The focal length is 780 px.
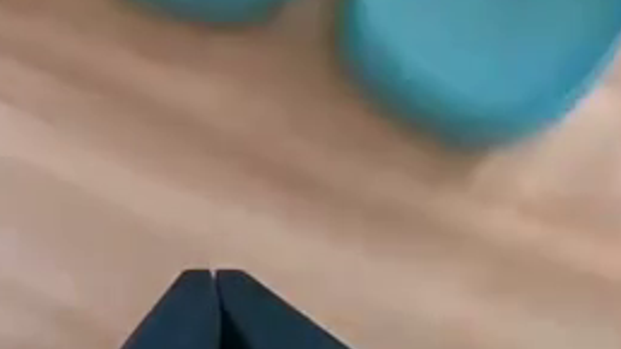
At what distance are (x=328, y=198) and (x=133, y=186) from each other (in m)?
0.06

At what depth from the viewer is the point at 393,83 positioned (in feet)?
0.79

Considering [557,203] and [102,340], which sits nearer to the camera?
[102,340]

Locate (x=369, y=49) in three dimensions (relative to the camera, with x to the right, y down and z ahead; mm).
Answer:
(16, -37, 238)

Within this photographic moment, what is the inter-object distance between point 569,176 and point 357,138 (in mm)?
66

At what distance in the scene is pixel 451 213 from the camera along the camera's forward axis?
25.1 cm

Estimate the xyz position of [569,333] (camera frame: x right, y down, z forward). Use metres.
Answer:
(0.074, 0.047, 0.251)

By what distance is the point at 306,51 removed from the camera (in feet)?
0.83

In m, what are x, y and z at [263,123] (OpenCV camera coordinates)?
(-0.015, -0.016, 0.246)

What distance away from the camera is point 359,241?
0.802ft

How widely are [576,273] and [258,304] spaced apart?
0.18 metres

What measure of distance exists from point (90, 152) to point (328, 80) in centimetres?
7.8

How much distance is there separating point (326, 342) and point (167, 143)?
164 millimetres

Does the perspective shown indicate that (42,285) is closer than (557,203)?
Yes

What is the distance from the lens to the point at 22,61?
236 millimetres

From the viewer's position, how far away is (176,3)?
236 millimetres

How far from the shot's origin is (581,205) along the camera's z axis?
0.26 metres

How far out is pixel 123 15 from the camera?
0.802 ft

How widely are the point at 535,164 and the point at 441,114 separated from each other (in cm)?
3.8

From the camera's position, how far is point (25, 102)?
23.4 cm
